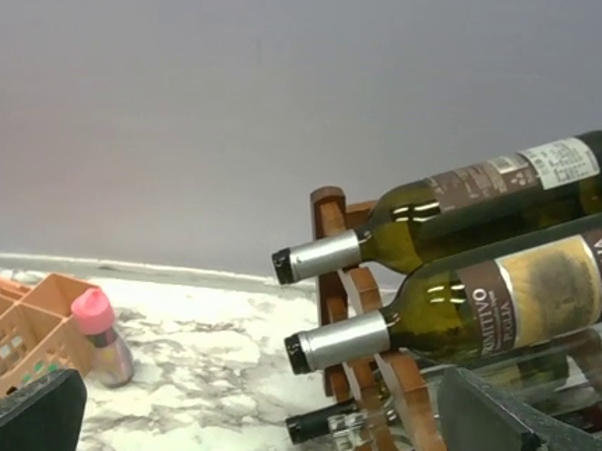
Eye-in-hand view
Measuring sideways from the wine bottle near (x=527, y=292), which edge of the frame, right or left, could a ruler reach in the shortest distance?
right
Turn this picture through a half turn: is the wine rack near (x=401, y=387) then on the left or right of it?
left
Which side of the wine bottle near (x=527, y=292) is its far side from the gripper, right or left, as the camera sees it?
right
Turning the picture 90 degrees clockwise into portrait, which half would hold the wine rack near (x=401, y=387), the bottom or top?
bottom
